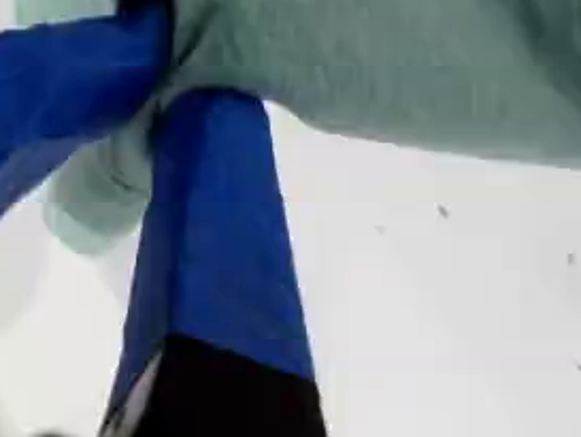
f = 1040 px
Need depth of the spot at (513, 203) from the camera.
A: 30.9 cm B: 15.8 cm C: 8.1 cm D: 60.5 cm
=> A
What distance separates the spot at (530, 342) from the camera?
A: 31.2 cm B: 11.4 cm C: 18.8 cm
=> A
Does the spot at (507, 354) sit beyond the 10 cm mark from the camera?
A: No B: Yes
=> B
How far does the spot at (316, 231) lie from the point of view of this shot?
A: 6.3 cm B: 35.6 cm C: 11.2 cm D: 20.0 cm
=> B
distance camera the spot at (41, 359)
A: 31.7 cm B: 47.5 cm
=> B
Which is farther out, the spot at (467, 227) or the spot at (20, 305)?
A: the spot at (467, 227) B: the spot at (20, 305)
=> B
